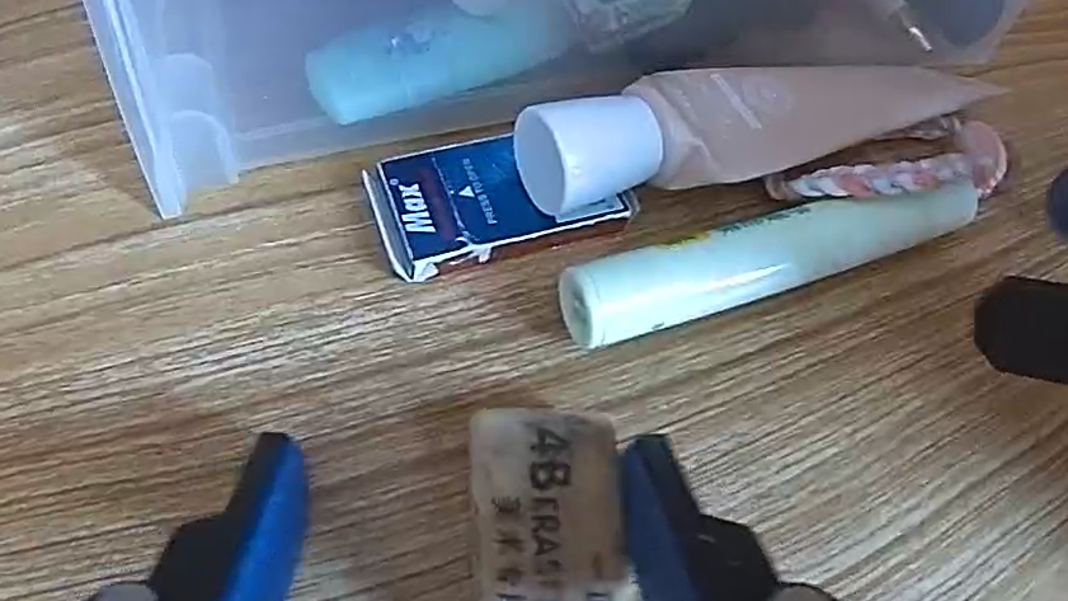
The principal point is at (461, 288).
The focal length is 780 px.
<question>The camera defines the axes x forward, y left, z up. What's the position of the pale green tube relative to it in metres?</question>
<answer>(0.136, -0.033, -0.005)</answer>
